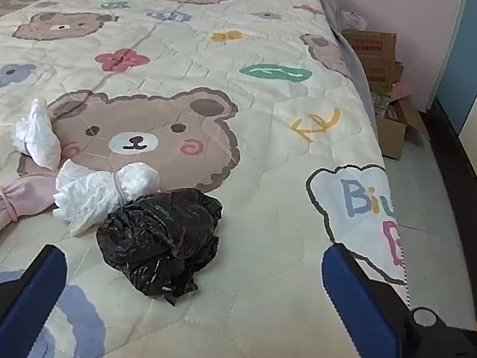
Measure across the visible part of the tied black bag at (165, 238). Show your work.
Actual size ≈ 6.3 cm
Opposite edges: (115, 211), (208, 262)
Size in the image = √((208 - 115)² + (262 - 211)²) = 106 px
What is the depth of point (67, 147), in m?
0.311
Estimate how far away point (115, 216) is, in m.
0.189
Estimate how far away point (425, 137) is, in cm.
139.9
